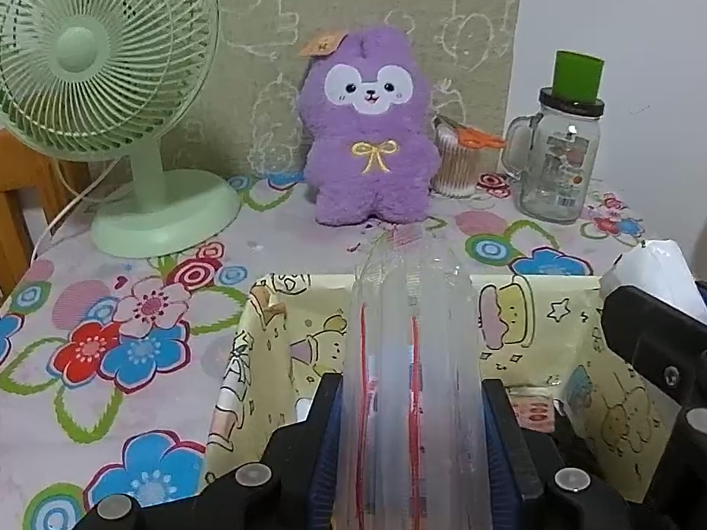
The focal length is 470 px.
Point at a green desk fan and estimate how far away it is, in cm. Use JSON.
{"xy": [96, 23], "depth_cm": 24.3}
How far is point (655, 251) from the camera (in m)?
0.12
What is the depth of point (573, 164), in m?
0.47
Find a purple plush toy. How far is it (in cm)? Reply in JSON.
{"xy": [362, 102], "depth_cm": 44.2}
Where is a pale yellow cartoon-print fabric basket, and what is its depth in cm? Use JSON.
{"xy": [539, 325], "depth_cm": 25.0}
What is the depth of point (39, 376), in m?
0.27
